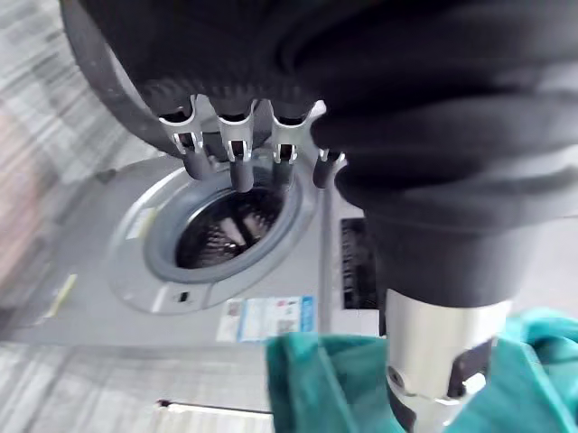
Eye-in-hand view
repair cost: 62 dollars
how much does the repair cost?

the repair costs 62 dollars.

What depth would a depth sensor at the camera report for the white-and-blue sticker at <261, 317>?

14.0 inches or so.

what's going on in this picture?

a black and silver robot hand is in front of a grey front-loading washing machine with its round door open, and there's some teal fabric nearby.

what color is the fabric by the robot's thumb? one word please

teal

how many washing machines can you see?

just one

